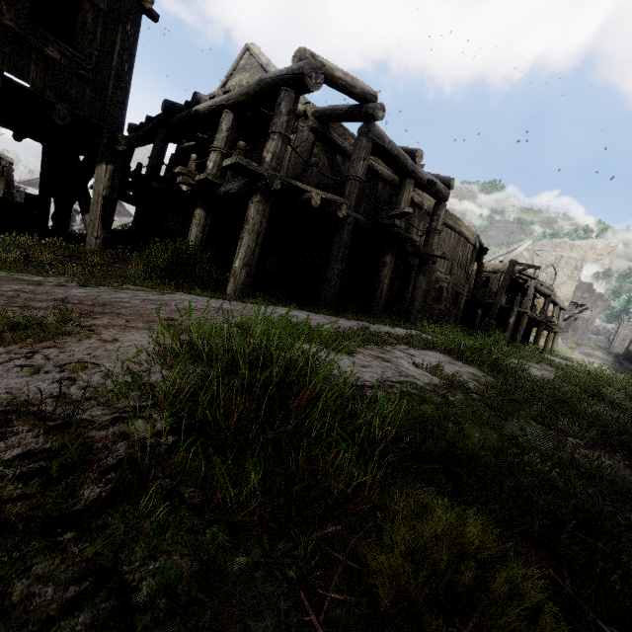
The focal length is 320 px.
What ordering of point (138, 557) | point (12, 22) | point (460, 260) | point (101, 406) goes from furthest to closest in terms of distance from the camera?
point (460, 260)
point (12, 22)
point (101, 406)
point (138, 557)

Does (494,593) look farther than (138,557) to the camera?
Yes

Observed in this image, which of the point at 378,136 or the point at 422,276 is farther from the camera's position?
the point at 422,276

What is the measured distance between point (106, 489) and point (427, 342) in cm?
658

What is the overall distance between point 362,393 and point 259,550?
1574 mm

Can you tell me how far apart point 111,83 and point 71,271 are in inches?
180

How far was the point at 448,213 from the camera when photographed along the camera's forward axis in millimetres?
16125

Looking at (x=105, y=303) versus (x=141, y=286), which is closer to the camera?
(x=105, y=303)

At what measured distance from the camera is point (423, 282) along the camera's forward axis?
1110 cm

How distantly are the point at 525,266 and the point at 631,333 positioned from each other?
4805 centimetres

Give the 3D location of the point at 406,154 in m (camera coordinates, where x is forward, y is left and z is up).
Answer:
(8.96, -2.56, 4.58)

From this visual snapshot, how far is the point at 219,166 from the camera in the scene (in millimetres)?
7867

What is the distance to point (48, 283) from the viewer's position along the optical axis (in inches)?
142

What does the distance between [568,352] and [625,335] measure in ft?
87.8

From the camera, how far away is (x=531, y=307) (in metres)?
30.4

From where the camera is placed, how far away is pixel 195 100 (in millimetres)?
9266

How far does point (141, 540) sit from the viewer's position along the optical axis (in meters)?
1.13

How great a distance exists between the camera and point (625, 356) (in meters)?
48.1

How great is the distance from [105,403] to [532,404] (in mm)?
4884

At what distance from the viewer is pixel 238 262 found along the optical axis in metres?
6.23

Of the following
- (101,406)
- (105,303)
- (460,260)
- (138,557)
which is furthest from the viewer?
(460,260)

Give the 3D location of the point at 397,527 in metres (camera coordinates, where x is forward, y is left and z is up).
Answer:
(1.60, -0.41, -1.07)

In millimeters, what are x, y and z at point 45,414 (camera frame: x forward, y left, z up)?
(1520, 1299, -472)
